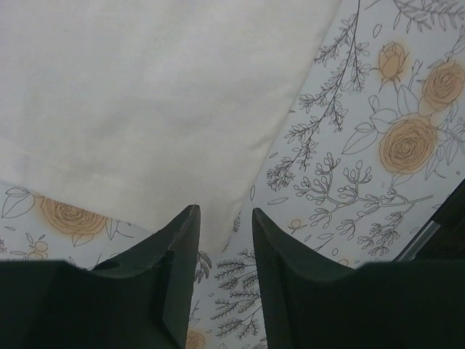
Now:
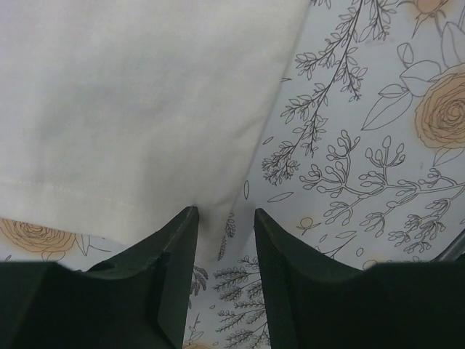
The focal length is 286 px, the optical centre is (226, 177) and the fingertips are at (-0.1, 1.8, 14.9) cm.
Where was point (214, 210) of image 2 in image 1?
[225, 207]
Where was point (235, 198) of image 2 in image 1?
[243, 199]
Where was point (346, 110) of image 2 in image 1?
[332, 138]
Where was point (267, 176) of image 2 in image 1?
[269, 183]
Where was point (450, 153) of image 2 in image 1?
[403, 176]
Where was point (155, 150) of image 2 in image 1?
[187, 154]
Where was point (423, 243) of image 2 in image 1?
[383, 247]
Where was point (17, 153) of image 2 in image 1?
[77, 146]
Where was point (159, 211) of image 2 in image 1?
[181, 204]
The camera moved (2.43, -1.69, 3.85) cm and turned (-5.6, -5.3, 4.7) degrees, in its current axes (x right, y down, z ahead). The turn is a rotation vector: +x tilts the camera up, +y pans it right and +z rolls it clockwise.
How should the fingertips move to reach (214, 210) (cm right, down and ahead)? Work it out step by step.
In image 1: (225, 207)
Lens distortion: small
Without the rotation = (225, 207) rotated by (5.6, 5.3, -4.7) degrees = (253, 178)
Parallax in x = 253 − 214 = 39 px
Pixels from centre = 253 − 226 = 27 px
Depth = (focal length × move right − pixels from centre × move ahead) ÷ parallax = (286 × 2.43 − 27 × 3.85) ÷ 39 = (694.98 − 103.95) ÷ 39 = 591.03 ÷ 39 = 15.2 cm
Right of the camera = (x − centre x) × depth ÷ focal length = (214 − 226) × 15.2 ÷ 286 = -0.6 cm
Down from the camera = (y − centre y) × depth ÷ focal length = (210 − 177) × 15.2 ÷ 286 = 1.8 cm
Offset = (right, down, depth) − fingertips = (-0.6, 1.8, 15.2) − (-0.1, 1.8, 14.9) = (-0.5, 0.0, 0.3) cm
Is that point where the fingertips would close? yes
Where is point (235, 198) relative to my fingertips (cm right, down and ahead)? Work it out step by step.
In image 1: (243, 199)
Lens distortion: small
Without the rotation = (243, 199) rotated by (5.6, 5.3, -4.7) degrees = (270, 169)
Parallax in x = 270 − 235 = 35 px
Pixels from centre = 270 − 226 = 44 px
Depth = (focal length × move right − pixels from centre × move ahead) ÷ parallax = (286 × 2.43 − 44 × 3.85) ÷ 35 = (694.98 − 169.4) ÷ 35 = 525.58 ÷ 35 = 15.0 cm
Right of the camera = (x − centre x) × depth ÷ focal length = (235 − 226) × 15.0 ÷ 286 = 0.5 cm
Down from the camera = (y − centre y) × depth ÷ focal length = (198 − 177) × 15.0 ÷ 286 = 1.1 cm
Offset = (right, down, depth) − fingertips = (0.5, 1.1, 15.0) − (-0.1, 1.8, 14.9) = (0.6, -0.7, 0.1) cm
Is that point where the fingertips would close? maybe
